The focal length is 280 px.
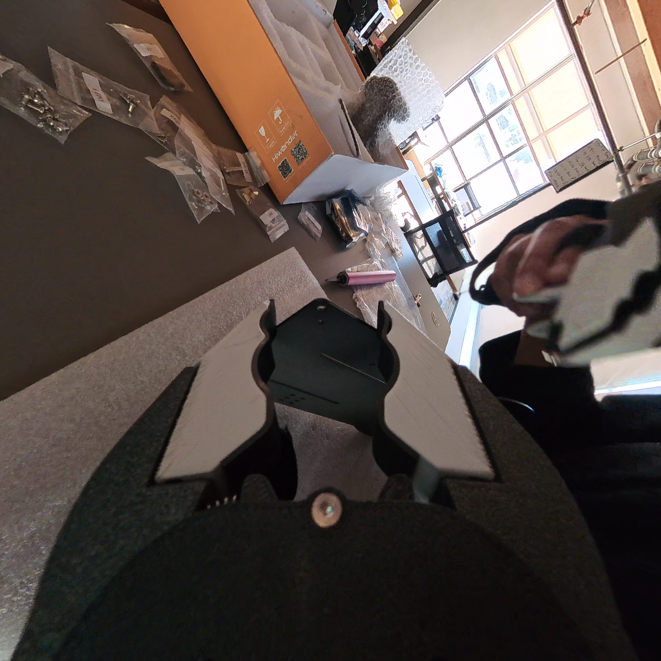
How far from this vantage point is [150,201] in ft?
0.708

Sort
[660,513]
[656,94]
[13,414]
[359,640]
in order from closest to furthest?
1. [359,640]
2. [13,414]
3. [660,513]
4. [656,94]

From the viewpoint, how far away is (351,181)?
409mm

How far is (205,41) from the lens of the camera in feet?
0.954

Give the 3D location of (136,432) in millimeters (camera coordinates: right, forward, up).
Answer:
(-49, 70, -26)

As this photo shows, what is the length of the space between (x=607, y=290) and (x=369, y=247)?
1.231 ft

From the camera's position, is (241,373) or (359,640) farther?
(241,373)

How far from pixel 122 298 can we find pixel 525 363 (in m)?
0.338

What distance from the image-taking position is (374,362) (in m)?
0.159

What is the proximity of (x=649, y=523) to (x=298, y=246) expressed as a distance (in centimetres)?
39.1

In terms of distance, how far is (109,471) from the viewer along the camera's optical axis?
0.061 meters

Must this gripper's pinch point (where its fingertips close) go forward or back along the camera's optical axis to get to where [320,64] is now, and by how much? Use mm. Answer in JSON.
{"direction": "forward", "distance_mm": 279}

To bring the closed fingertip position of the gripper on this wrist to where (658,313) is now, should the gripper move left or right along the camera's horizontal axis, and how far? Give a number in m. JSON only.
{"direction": "right", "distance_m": 0.170}

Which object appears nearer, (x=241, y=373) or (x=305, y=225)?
(x=241, y=373)

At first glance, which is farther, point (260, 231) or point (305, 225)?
point (305, 225)

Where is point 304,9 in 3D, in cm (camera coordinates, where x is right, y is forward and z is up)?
(-4.0, 43.1, 49.8)

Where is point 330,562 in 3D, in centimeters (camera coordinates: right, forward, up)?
(0.0, 4.5, -3.8)

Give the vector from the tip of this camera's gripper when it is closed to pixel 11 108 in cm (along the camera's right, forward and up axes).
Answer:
(-19.3, 1.6, 12.0)

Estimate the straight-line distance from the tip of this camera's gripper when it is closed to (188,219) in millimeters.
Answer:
167

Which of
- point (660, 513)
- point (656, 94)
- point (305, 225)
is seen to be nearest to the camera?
point (660, 513)

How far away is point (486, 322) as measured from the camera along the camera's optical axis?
3859mm

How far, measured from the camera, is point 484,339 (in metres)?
3.462

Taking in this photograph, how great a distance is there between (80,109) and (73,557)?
0.282 metres

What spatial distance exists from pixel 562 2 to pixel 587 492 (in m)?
6.446

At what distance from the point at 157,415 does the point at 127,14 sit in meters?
0.397

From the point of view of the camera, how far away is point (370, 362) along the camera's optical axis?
0.519 feet

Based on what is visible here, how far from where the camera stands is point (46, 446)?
0.134 metres
